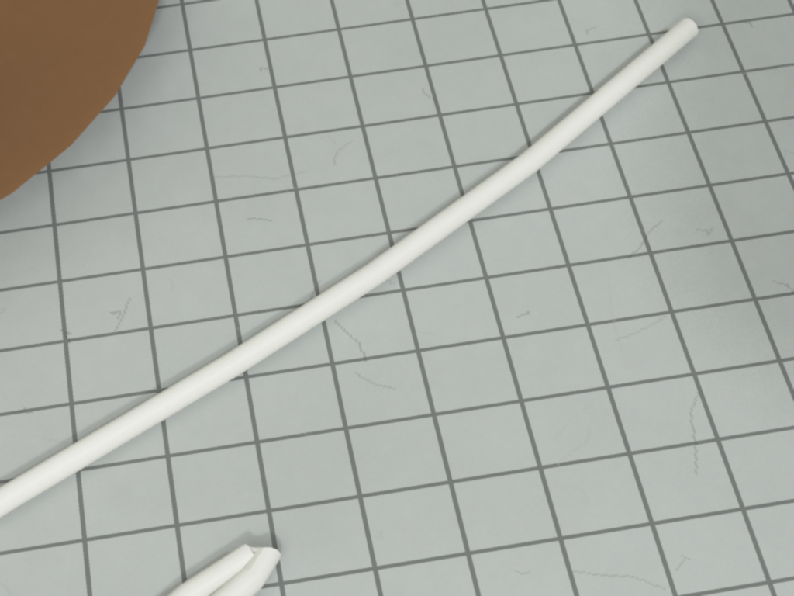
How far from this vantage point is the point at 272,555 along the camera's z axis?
1.432ft

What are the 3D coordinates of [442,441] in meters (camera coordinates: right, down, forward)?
(0.009, 0.029, 0.461)

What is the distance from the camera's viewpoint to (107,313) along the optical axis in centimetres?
49.0

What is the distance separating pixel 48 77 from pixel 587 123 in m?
0.126

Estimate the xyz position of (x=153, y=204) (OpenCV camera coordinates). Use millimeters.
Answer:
(-55, -21, 514)

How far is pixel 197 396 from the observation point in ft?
1.537

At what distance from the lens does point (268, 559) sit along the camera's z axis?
436mm

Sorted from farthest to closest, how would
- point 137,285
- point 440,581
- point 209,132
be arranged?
1. point 209,132
2. point 137,285
3. point 440,581

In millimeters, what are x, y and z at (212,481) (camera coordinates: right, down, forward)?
(-37, 37, 456)

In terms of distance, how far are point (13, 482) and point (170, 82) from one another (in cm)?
13.0

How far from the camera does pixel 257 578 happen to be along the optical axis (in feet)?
1.420

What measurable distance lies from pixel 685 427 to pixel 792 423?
0.86 inches

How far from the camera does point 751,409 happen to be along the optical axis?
46.4 centimetres

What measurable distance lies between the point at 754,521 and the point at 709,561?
0.014 meters

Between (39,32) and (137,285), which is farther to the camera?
(39,32)

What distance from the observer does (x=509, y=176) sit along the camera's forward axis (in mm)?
509

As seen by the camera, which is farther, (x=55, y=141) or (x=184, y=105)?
(x=184, y=105)

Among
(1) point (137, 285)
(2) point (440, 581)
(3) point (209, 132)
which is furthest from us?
(3) point (209, 132)

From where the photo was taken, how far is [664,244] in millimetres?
499

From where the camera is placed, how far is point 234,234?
506 millimetres

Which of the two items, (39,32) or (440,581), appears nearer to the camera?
(440,581)

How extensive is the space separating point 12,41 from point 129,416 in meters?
0.126

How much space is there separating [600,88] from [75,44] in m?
0.124
